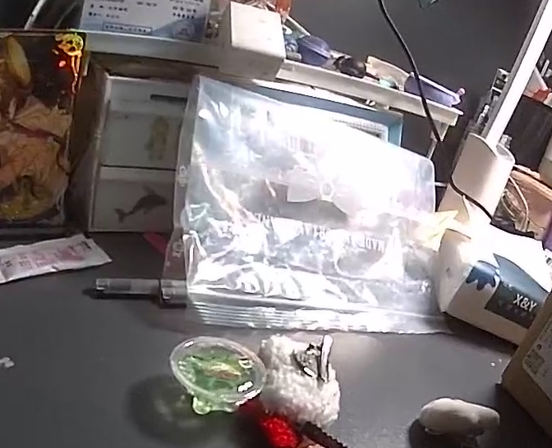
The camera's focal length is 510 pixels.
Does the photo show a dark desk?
yes
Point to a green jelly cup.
(215, 373)
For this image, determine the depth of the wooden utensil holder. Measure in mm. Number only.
not in the image
